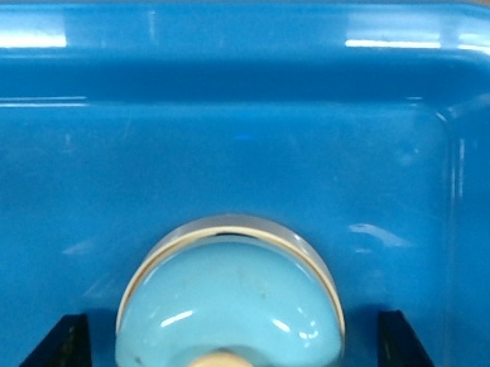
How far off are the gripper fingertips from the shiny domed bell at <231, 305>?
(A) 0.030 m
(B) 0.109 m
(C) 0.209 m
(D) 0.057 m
(D) 0.057 m
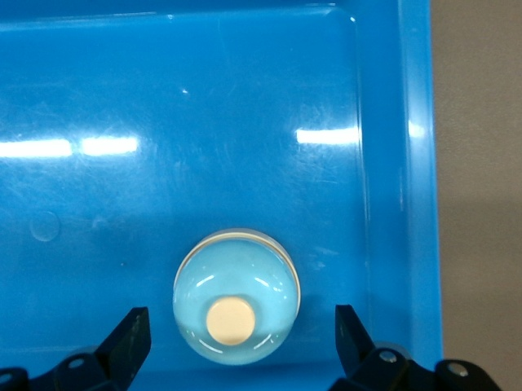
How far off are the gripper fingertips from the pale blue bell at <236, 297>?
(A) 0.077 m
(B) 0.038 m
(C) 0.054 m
(B) 0.038 m
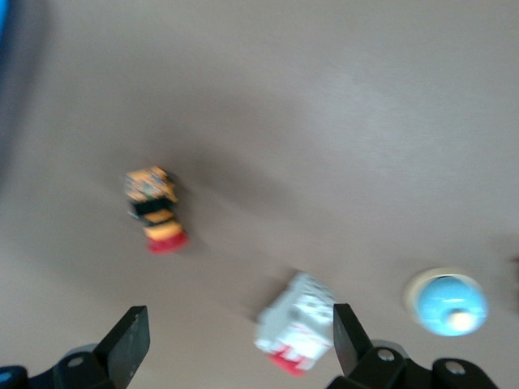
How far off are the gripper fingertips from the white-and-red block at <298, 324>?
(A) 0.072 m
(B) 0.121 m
(B) 0.121 m
